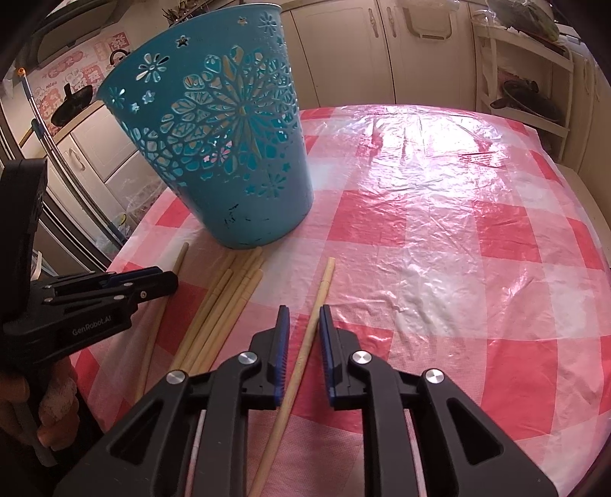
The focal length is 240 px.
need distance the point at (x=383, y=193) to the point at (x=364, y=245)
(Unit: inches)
2 inches
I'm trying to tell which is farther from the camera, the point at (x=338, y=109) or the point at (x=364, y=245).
the point at (x=338, y=109)
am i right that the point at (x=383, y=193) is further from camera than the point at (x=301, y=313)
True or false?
true
